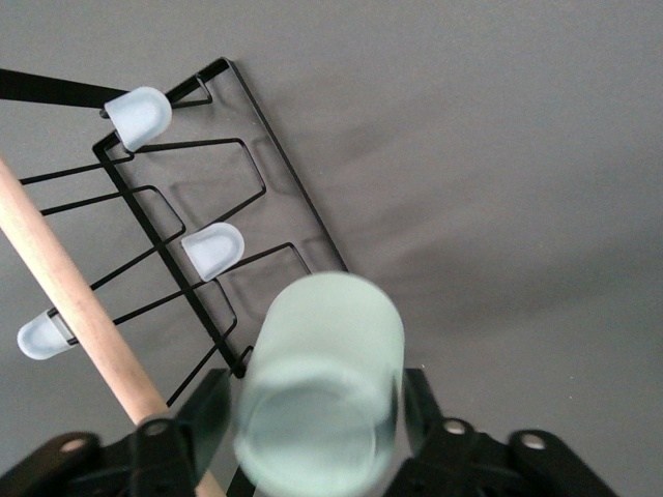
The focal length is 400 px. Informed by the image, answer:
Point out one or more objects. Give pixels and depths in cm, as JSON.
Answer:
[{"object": "blurred green cup", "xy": [323, 357], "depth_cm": 13.6}]

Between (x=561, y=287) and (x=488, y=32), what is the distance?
199mm

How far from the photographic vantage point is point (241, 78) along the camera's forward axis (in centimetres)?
29.4

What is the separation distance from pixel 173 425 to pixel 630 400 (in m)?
0.38

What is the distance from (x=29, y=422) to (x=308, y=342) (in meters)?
0.41

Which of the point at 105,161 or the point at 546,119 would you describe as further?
the point at 105,161

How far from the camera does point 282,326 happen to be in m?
0.17

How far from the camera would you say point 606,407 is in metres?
0.34

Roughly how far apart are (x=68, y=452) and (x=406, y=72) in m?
0.28

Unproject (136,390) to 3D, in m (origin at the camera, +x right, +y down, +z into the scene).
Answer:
(-0.069, 0.049, 0.138)

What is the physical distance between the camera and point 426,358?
0.34 meters

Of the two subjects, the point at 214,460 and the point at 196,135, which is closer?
the point at 196,135

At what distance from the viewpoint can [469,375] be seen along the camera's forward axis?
0.34 m

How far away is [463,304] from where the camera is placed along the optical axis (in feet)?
1.07

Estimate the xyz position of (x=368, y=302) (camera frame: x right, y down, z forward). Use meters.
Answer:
(0.016, 0.025, 0.191)

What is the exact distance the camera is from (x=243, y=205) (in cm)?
31.8

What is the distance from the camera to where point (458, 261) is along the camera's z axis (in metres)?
0.32

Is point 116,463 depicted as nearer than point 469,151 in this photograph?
Yes
